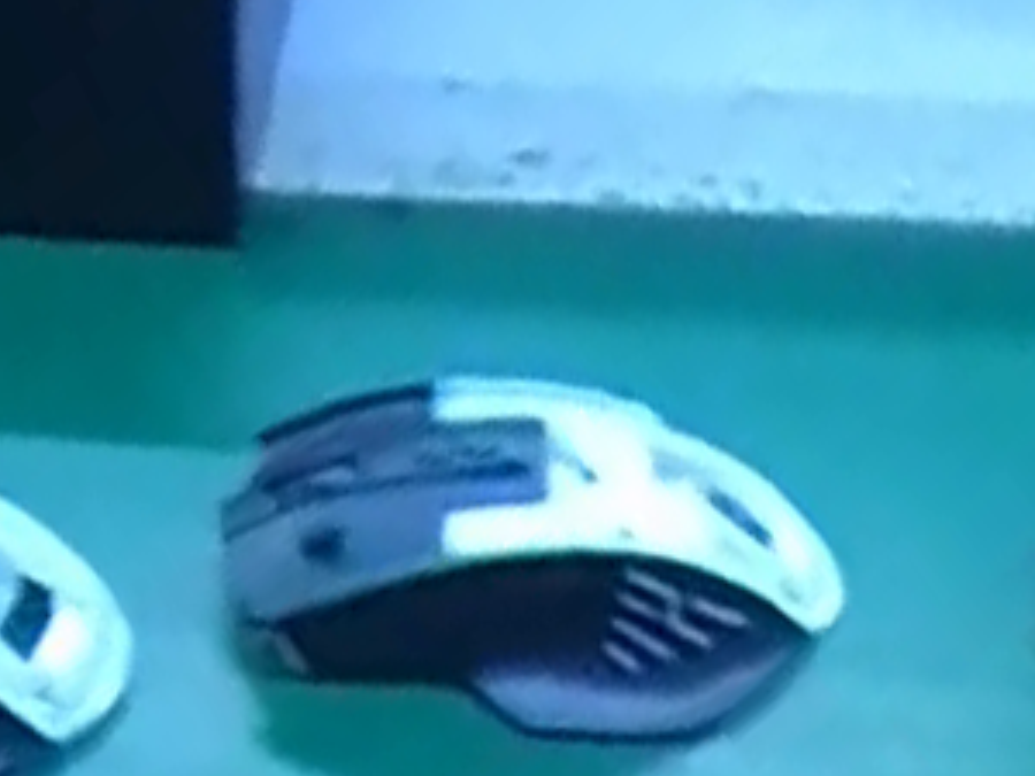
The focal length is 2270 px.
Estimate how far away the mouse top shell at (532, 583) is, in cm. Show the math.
Endpoints: (239, 482), (833, 626)
True size ≈ 11.5 cm
Size in the image = √((833 - 239)² + (626 - 482)²) = 611 px
Depth = focal length · true size / size in the image = 2270 · 11.5 / 611 = 42.7 cm
